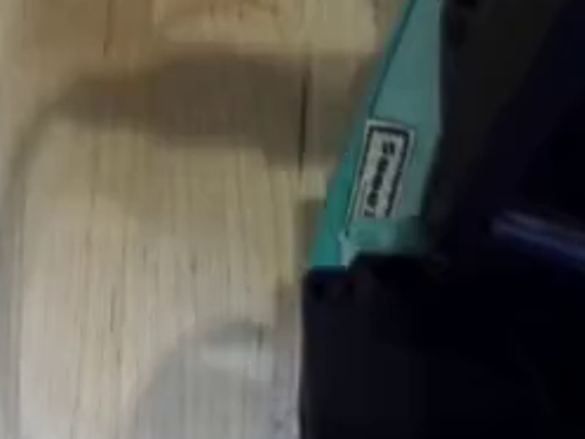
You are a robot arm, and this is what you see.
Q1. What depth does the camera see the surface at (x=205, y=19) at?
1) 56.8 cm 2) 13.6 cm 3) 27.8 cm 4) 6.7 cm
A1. 3)

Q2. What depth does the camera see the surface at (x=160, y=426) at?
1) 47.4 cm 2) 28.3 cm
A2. 2)

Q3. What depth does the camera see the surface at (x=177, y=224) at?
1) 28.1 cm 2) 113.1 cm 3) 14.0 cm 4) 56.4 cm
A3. 1)

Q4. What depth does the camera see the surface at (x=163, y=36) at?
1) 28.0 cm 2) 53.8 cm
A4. 1)

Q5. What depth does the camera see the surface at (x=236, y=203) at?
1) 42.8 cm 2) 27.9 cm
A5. 2)

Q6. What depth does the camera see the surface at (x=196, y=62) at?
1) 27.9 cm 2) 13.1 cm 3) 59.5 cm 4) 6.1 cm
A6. 1)

